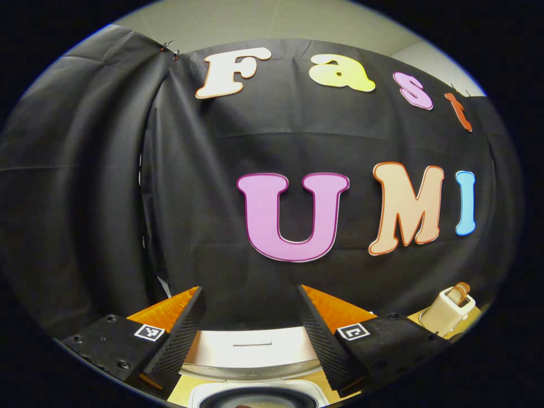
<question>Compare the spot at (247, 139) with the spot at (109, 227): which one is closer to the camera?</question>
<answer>spot at (109, 227)</answer>
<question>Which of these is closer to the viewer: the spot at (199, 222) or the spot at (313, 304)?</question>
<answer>spot at (313, 304)</answer>
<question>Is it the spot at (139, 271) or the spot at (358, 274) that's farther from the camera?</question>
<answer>spot at (358, 274)</answer>
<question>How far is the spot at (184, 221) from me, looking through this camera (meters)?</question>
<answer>0.500</answer>
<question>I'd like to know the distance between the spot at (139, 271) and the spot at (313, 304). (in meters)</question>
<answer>0.516</answer>
